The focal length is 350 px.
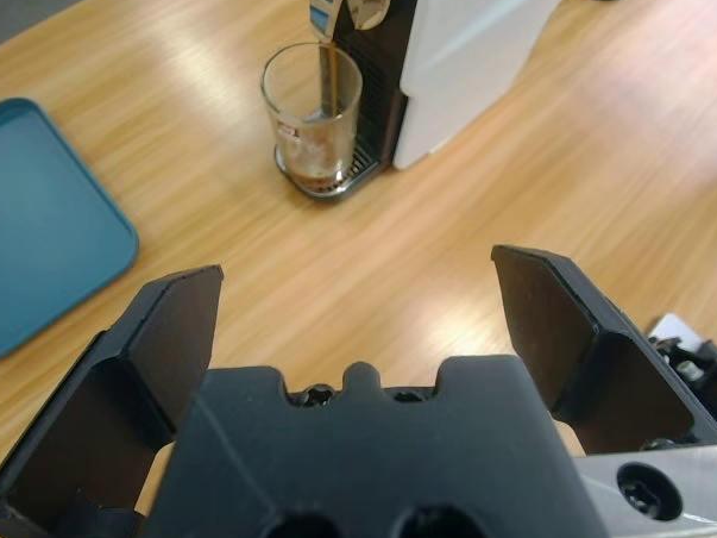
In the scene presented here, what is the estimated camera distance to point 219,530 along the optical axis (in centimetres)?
3.9

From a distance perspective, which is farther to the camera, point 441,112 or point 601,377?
point 441,112

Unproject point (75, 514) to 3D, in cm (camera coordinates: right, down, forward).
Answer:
(-4.9, 4.3, 5.8)

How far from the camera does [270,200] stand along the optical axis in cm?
34.3

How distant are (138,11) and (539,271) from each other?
1.734ft

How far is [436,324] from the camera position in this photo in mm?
311

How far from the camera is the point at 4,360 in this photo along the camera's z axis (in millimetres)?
277

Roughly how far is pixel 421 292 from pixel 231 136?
9.67 inches

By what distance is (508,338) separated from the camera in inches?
12.22

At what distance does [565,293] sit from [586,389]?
23mm

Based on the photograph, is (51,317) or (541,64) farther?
(541,64)

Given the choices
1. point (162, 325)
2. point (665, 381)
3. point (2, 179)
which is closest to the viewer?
point (665, 381)

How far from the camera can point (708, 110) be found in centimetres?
42.7

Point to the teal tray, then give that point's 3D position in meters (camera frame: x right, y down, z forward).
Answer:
[30, 219], at (-0.298, -0.045, 0.319)

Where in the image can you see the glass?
(314, 106)

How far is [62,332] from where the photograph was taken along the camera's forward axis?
11.33 inches

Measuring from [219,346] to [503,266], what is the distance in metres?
0.250

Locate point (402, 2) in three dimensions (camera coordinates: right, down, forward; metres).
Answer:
(0.025, -0.151, 0.209)

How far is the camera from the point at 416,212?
349 millimetres
